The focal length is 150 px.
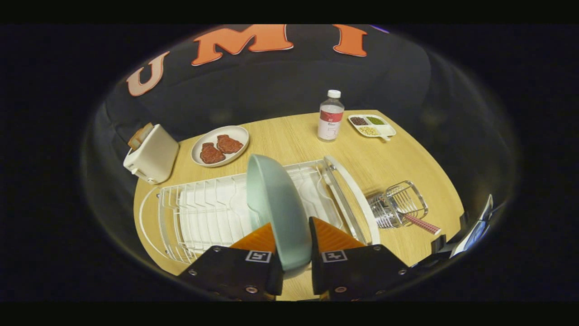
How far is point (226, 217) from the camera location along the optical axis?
0.931 ft

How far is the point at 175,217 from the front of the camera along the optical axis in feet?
0.889

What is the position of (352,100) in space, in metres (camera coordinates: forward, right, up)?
(0.571, 0.268, 0.357)

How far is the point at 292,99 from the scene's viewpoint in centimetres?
53.0

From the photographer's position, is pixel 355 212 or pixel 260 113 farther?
pixel 260 113

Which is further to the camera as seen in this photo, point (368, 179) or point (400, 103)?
point (400, 103)

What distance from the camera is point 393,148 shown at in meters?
0.405

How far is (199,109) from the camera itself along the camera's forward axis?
46.4cm

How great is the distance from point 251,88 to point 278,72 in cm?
12.0

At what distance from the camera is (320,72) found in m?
0.435

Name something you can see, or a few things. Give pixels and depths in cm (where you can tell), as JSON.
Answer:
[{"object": "spoon", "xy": [423, 224]}, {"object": "wire basket", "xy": [400, 203]}, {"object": "capped clear bottle", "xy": [330, 116]}, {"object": "cream toaster", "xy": [151, 154]}, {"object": "small divided tray", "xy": [372, 125], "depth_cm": 44.5}, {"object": "white plate", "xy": [220, 146], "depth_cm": 41.1}]

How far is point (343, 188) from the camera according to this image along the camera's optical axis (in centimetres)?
32.7

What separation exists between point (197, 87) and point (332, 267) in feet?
2.095

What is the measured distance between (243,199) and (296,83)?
19.26 inches

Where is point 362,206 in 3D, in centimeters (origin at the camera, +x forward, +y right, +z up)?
(17.8, 9.3, -5.7)

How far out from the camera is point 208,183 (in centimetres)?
32.7

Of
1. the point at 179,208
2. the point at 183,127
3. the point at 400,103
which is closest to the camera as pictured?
the point at 179,208

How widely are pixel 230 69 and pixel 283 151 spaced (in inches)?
15.35
